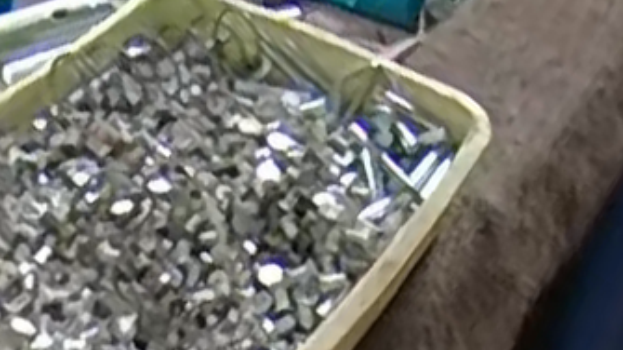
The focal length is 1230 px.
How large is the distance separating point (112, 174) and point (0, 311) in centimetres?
6.4

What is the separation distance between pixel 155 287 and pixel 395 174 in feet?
0.32

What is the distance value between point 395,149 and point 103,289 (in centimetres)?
11.9

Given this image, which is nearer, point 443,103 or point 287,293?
point 287,293

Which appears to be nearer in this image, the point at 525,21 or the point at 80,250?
the point at 80,250

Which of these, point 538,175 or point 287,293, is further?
point 538,175

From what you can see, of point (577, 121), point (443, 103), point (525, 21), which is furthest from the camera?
point (525, 21)

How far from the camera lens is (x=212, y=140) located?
399mm

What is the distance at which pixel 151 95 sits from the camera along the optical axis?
1.375 ft

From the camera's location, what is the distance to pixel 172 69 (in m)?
0.43

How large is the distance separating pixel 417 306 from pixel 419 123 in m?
0.06

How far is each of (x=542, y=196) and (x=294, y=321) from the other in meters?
0.16

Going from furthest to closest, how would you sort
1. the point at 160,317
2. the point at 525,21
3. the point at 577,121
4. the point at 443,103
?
the point at 525,21 > the point at 577,121 > the point at 443,103 > the point at 160,317

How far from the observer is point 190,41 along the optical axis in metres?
0.44

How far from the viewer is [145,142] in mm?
396

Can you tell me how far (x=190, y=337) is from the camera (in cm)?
33.8

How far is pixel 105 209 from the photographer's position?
36.4 centimetres

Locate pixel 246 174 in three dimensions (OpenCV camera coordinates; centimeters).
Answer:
(-2.0, 0.0, 38.4)

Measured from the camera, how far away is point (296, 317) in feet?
1.13

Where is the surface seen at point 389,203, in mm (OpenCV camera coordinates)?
(25, 9, 394)

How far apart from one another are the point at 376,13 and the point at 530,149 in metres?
0.13

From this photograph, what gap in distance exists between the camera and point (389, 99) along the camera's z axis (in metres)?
0.43

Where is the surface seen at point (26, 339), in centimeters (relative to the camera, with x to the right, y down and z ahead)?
(-7.4, 4.3, 32.6)
